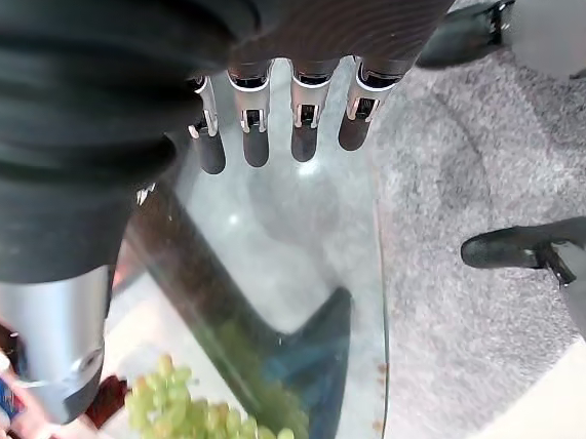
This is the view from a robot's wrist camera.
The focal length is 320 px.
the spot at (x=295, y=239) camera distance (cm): 75.4
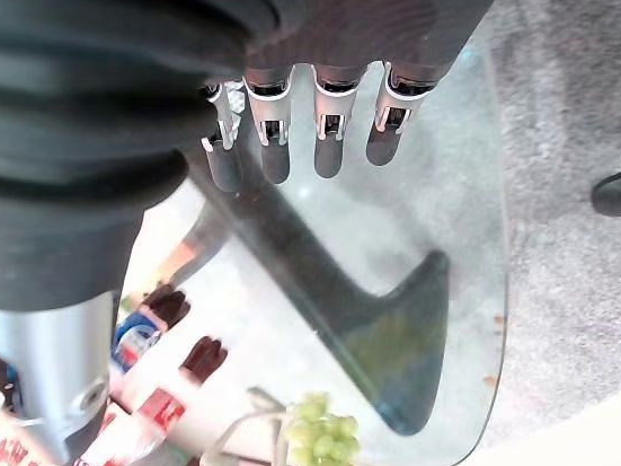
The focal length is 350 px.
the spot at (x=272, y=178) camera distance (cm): 16.3
